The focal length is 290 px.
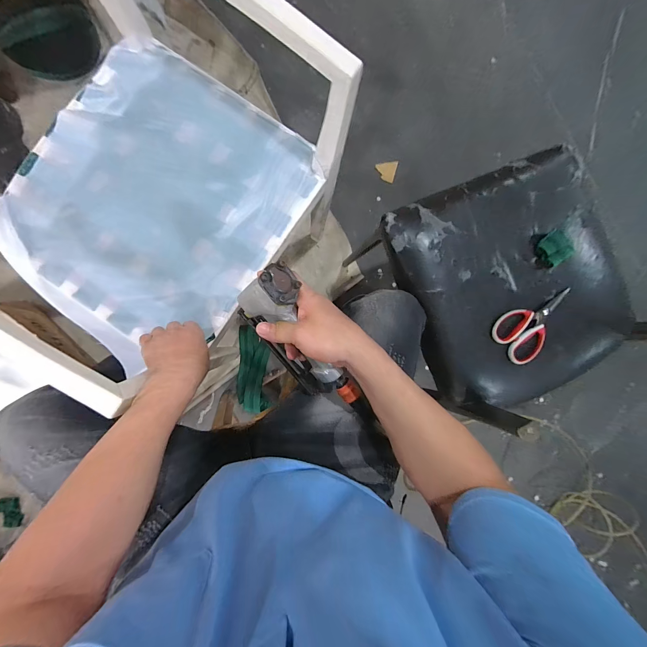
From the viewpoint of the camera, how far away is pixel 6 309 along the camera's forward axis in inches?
29.38

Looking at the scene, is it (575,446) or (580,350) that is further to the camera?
(575,446)

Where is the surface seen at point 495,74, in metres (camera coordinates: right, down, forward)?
(0.646, -0.938, 1.089)

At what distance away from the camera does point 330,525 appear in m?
0.28

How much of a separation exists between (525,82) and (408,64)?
43.3 cm

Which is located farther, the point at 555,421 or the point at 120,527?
the point at 555,421

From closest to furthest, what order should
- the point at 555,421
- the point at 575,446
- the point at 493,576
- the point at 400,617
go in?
1. the point at 400,617
2. the point at 493,576
3. the point at 575,446
4. the point at 555,421

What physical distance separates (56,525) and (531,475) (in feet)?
4.43

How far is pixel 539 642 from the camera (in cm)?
17.6

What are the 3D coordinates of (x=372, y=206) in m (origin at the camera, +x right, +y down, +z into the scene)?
(0.173, -0.418, 1.033)

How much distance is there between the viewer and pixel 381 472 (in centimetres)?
41.2

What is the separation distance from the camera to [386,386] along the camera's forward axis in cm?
33.6

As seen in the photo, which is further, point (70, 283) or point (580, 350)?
point (580, 350)

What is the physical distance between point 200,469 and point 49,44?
1411mm

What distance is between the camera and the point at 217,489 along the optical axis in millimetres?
344

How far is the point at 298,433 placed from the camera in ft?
1.46

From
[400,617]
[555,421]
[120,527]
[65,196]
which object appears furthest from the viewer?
[555,421]

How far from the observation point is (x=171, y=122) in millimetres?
552

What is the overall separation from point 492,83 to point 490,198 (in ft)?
2.88

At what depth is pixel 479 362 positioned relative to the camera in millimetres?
578

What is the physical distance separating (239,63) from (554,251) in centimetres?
106.8

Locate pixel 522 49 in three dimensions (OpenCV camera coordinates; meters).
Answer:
(0.743, -1.023, 1.080)

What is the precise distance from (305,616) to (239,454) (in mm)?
283
